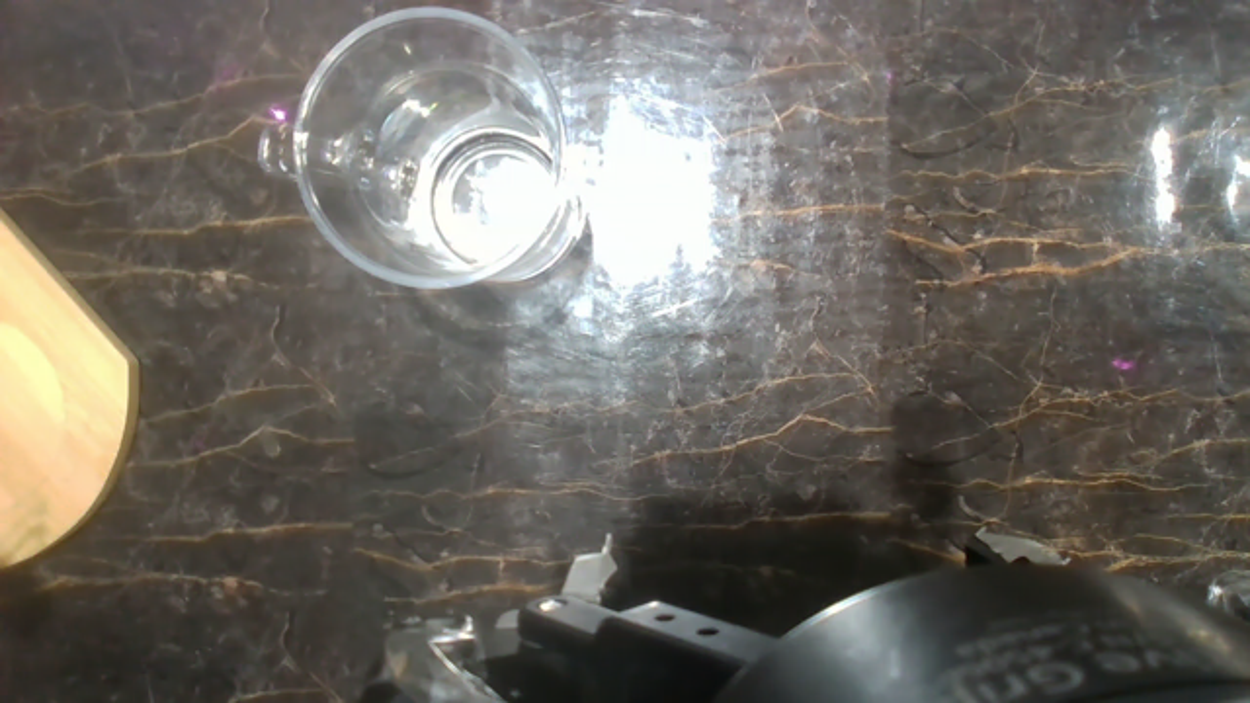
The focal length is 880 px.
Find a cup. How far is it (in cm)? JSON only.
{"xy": [418, 147], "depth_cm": 42.0}
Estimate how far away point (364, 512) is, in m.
0.426
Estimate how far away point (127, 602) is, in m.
0.428
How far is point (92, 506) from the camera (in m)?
0.423
